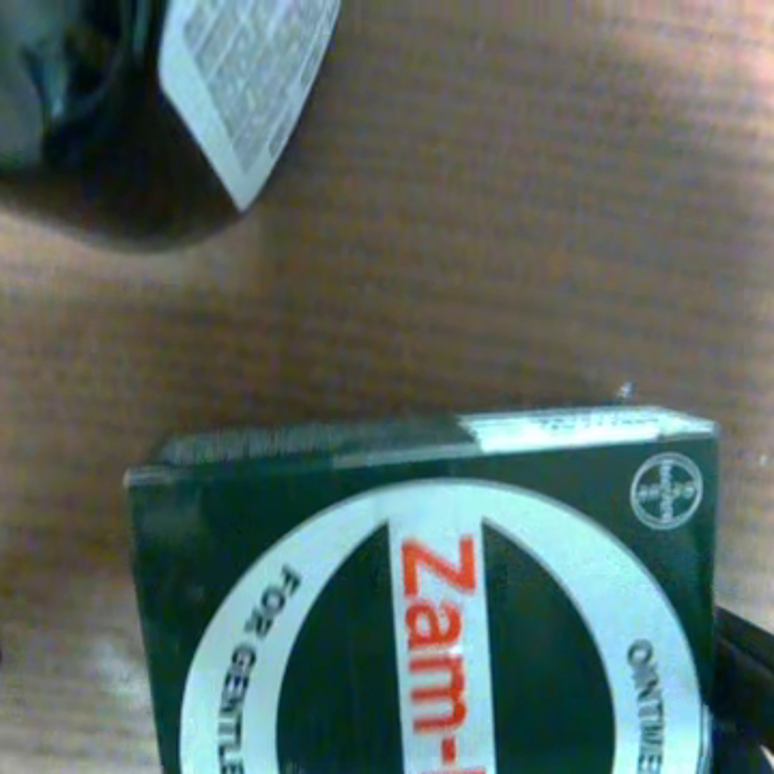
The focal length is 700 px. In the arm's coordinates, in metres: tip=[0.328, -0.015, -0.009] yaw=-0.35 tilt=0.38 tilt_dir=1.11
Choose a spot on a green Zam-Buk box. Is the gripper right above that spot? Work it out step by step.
Green Zam-Buk box: at (426, 579)
Where the gripper would land: (300, 635)
Gap right in the image ≈ 0.012 m
Gap up in the image ≈ 0.016 m
Image right, in the arm's axes = (cos(yaw), sin(yaw)) = (cos(-0.35), sin(-0.35)) = (0.939, -0.343)
Image up, in the arm's axes = (-sin(yaw), cos(yaw)) = (0.343, 0.939)
Move = gap right · image right + gap up · image up = 0.012 · (0.939, -0.343) + 0.016 · (0.343, 0.939) = (0.017, 0.011) m
New position = tip + move = (0.328, -0.015) + (0.017, 0.011) = (0.345, -0.004) m
Length of the move = √(0.017² + 0.011²) = 0.02025 m
Lined up (within 0.02 m)? 0.02025 ≥ 0.02, so no
